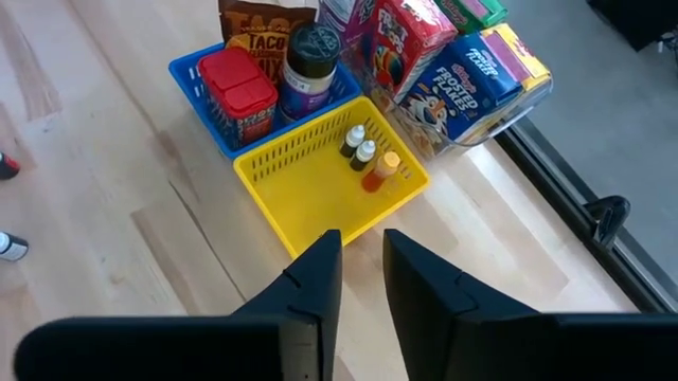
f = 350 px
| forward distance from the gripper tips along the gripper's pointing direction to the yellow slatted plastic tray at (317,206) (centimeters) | 22.9 |
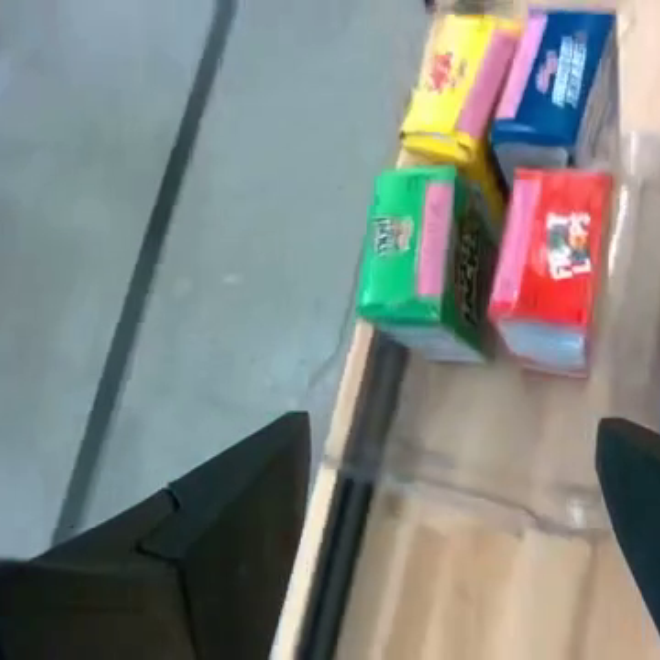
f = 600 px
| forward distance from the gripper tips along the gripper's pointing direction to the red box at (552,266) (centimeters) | 14.5 |
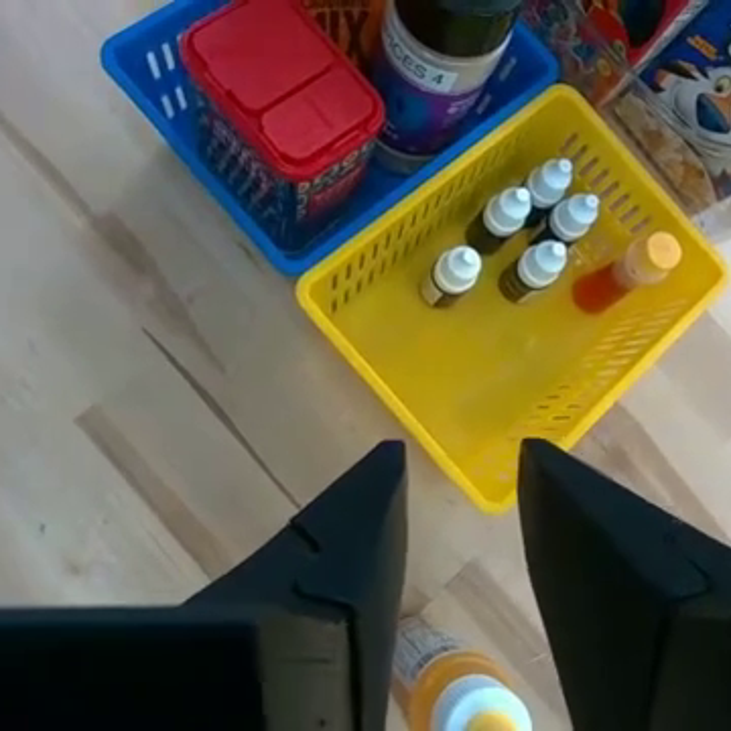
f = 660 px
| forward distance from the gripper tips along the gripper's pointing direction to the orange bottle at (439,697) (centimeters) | 5.4 |
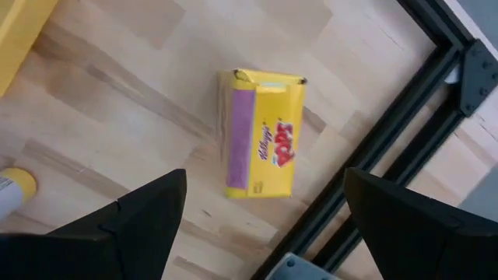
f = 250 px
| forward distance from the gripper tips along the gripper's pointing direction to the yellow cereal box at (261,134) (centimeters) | 2.8 |
